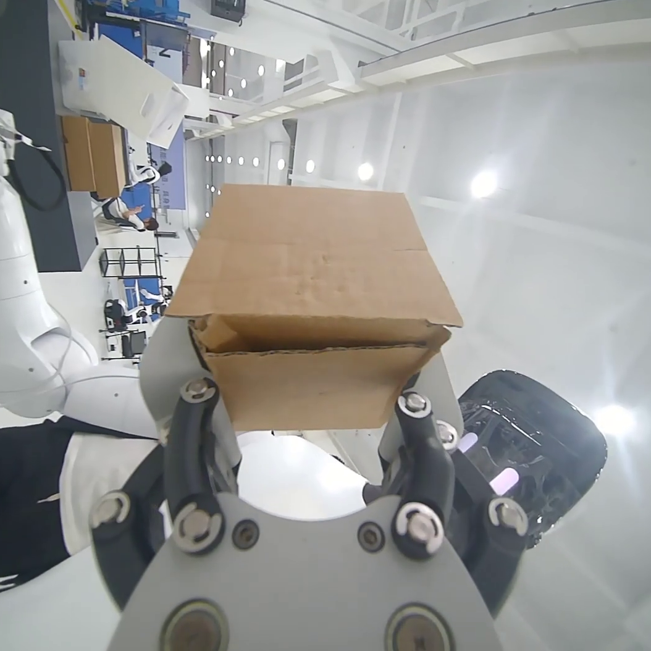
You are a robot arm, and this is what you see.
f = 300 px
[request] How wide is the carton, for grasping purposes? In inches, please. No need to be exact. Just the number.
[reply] 3
